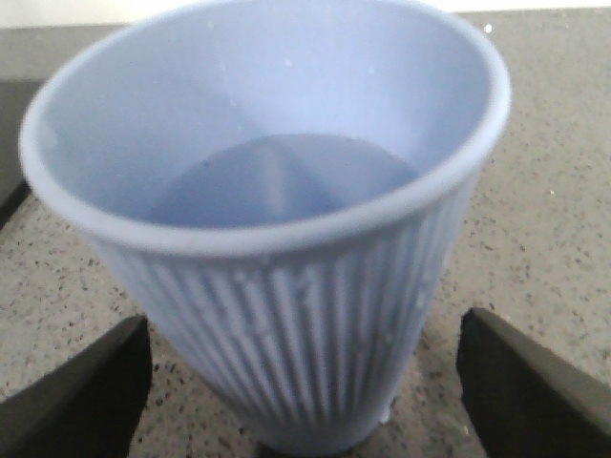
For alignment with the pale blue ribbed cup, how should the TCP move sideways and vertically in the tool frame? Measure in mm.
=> 3 to the left; 33 up
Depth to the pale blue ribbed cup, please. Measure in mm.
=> 70
